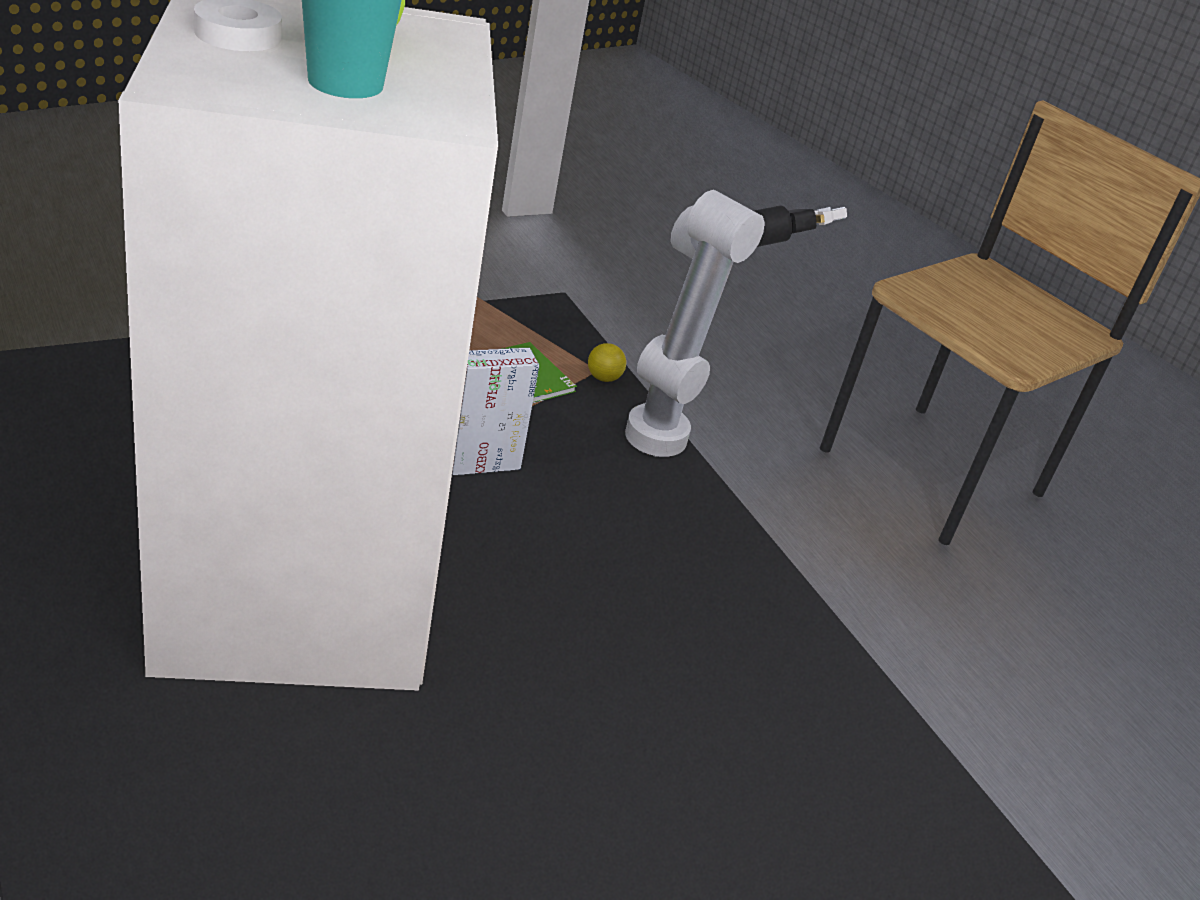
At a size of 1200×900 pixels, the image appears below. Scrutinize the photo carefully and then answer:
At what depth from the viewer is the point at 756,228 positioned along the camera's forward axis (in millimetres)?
1616

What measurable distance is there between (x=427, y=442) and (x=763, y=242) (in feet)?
2.602

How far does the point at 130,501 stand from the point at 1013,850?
3.485 ft

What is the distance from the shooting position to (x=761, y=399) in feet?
10.702

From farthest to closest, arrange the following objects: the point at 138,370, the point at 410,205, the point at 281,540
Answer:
1. the point at 281,540
2. the point at 138,370
3. the point at 410,205

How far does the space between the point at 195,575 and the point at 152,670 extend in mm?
143

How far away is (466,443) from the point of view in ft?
5.347

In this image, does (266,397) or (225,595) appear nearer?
(266,397)

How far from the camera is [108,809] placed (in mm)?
1179

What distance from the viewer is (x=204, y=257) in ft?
3.365

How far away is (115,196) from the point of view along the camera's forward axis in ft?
11.456

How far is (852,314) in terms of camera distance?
3712 mm

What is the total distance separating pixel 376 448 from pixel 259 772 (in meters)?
0.349

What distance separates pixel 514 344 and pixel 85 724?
88.6 centimetres

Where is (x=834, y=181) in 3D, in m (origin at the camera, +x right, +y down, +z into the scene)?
(0.819, -0.937, 4.463)

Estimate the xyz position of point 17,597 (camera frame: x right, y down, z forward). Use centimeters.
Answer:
(-62.0, 15.7, 136.1)

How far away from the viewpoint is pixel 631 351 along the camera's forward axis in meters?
3.334

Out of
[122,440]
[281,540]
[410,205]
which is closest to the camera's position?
[410,205]

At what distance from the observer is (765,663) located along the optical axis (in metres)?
1.485

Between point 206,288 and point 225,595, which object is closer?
point 206,288

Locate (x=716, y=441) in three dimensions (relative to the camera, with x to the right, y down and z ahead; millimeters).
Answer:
(280, -20, 3078)

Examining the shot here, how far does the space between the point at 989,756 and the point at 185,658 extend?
5.412 feet

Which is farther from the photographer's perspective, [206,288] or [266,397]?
[266,397]
